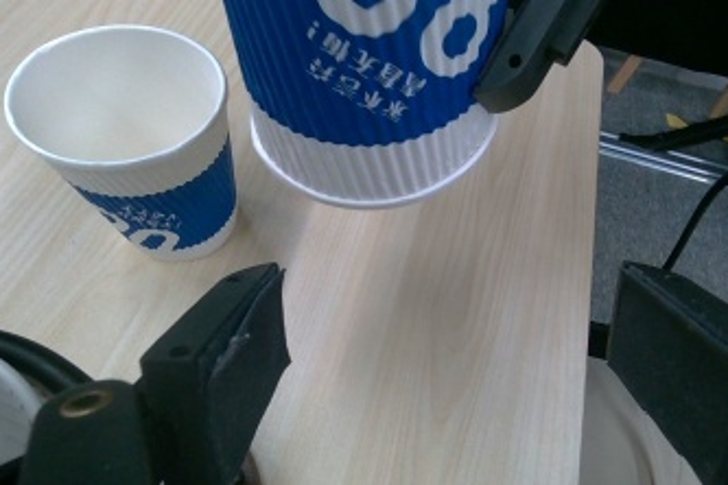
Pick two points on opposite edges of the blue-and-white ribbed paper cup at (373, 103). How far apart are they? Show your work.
True size ≈ 6.1 cm
Opposite edges: (252, 103), (488, 103)
Size in pixels = 488 - 252 = 236 px
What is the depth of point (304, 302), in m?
0.250
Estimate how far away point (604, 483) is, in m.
0.307
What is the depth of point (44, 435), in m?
0.055
